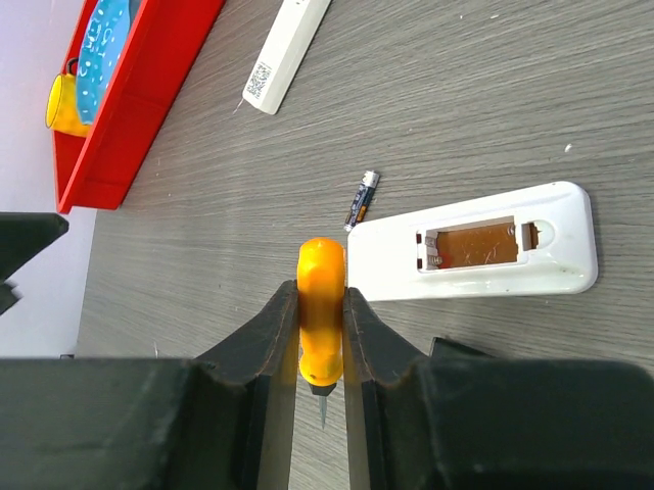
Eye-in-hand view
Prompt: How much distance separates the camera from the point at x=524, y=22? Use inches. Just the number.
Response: 8.2

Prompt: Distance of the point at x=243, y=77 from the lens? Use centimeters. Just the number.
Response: 39.9

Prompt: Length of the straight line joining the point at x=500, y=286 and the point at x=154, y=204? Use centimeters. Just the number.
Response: 45.3

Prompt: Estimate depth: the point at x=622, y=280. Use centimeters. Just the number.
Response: 16.5

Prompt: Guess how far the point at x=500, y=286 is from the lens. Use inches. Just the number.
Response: 7.2

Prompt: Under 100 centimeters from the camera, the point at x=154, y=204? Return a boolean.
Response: True

